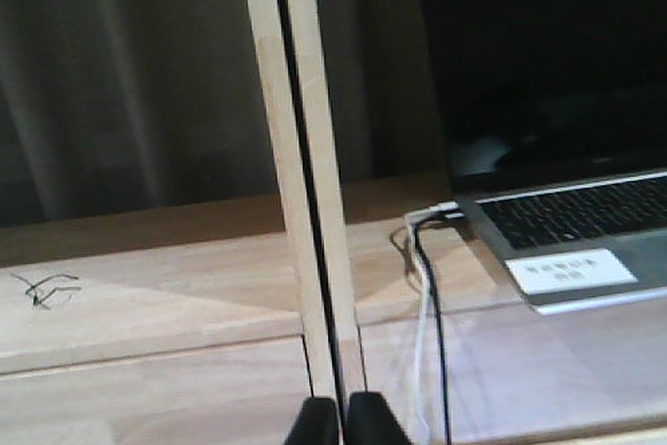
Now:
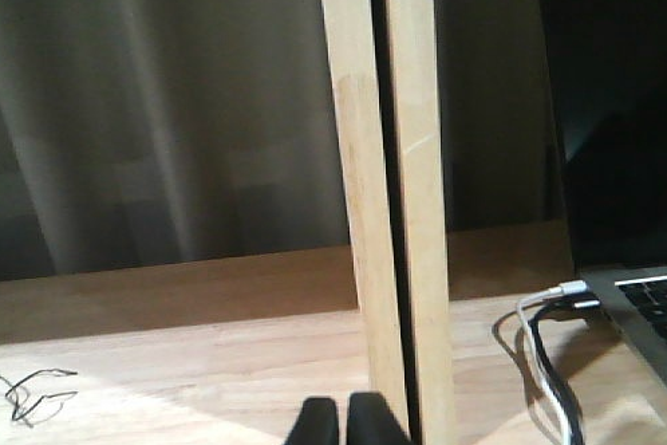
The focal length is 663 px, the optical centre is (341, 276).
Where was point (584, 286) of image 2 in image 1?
[455, 205]
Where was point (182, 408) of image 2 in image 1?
[162, 292]
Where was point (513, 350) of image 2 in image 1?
[402, 248]
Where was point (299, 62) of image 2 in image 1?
[245, 47]
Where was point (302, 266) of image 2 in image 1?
[251, 207]
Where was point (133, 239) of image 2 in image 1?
[112, 195]
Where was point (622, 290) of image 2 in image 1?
[480, 205]
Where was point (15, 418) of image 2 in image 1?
[35, 304]
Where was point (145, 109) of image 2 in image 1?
[120, 86]
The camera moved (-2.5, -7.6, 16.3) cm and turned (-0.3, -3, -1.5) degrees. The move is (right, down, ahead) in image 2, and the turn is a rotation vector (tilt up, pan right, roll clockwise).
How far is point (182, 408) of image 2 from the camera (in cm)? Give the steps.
In image 1: (162, 292)
Lens distortion: small
Without the rotation = (162, 292) rotated by (0.3, 3, 1.5) degrees = (198, 284)
Shift in y = 284 − 408 = -124 px
Pixels from centre = 284 − 276 = 8 px
Depth = (focal length × move down − pixels from centre × move ahead) ÷ shift = (663 × (-7.6) − 8 × 16.3) ÷ (-124) = (-5038.8 − 130.4) ÷ (-124) = -5169.2 ÷ (-124) = 41.7 cm
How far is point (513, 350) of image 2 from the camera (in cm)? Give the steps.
In image 1: (402, 248)
Lens distortion: small
Without the rotation = (402, 248) rotated by (0.3, 3, 1.5) degrees = (438, 246)
Shift in y = 246 − 350 = -104 px
Pixels from centre = 246 − 276 = -30 px
Depth = (focal length × move down − pixels from centre × move ahead) ÷ shift = (663 × (-7.6) − (-30) × 16.3) ÷ (-104) = (-5038.8 − (-489)) ÷ (-104) = -4549.8 ÷ (-104) = 43.7 cm
